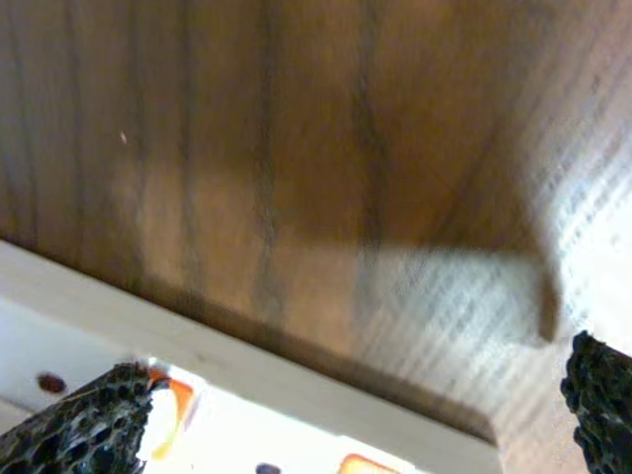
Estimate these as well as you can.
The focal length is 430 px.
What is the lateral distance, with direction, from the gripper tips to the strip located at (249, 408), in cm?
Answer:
Left: 2.0 centimetres
